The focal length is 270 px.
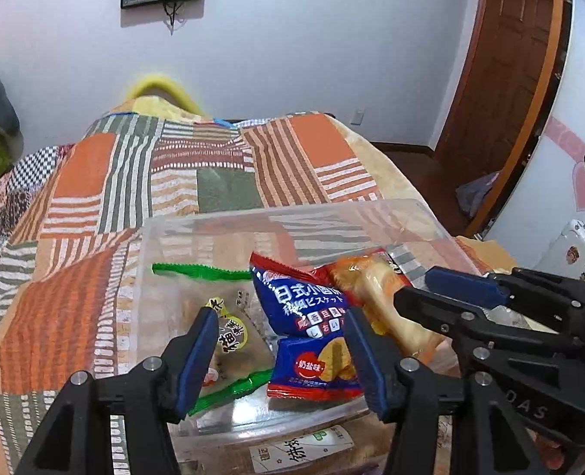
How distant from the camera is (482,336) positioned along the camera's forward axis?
83 millimetres

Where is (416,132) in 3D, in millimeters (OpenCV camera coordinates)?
(1043, -877, 1930)

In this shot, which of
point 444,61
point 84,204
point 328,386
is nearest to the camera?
point 328,386

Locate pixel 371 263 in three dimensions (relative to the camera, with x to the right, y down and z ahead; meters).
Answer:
(0.064, 0.020, 0.206)

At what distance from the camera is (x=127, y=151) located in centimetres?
46.2

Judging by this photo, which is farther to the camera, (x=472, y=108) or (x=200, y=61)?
(x=472, y=108)

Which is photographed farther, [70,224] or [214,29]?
[214,29]

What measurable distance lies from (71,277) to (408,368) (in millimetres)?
320

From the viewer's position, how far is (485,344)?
0.08 m

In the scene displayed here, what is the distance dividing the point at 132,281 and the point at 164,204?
0.679ft

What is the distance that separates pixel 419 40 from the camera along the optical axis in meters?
1.30

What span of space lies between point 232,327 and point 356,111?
5.889 feet

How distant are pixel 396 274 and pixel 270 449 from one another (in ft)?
0.51

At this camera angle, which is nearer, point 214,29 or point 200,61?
point 214,29

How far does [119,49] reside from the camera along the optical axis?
0.84 metres

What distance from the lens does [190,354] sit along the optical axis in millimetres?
75

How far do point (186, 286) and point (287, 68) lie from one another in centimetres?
148.2

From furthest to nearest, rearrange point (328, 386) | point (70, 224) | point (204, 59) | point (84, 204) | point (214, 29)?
point (204, 59), point (214, 29), point (84, 204), point (70, 224), point (328, 386)

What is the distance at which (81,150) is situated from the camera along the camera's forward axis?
16.64 inches

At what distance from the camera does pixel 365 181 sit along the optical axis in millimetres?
501

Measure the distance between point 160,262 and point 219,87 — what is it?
1.37 metres

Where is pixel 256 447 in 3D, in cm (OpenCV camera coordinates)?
(-1.9, 11.9, 11.5)

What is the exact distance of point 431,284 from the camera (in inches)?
6.28
